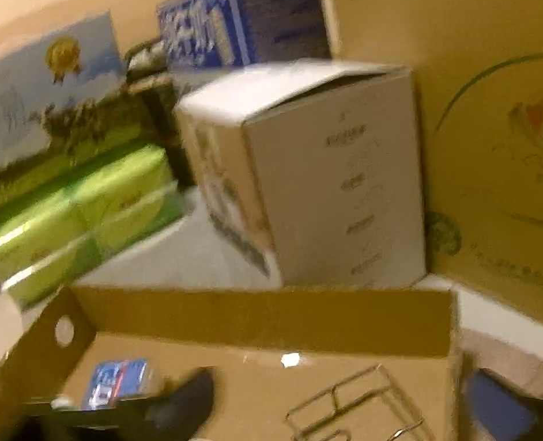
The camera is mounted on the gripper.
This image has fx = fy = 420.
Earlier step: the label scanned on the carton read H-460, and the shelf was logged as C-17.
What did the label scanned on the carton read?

H-460

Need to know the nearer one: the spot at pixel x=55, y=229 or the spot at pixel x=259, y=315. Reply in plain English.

Should be the spot at pixel x=259, y=315.

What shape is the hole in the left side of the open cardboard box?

Round or oval

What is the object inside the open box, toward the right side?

A bent metal wire item

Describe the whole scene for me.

An open cardboard box in the foreground holds a bent metal wire item and a small blue and white item. Behind it are a white carton, a large brown cardboard box and some bright green packages. The picture is somewhat blurry, with dark, out-of-focus shapes along the bottom edge.

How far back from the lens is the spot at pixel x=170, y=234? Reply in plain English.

Somewhere near 54.1 centimetres.

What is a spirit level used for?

It is used to check whether a surface is level or upright.

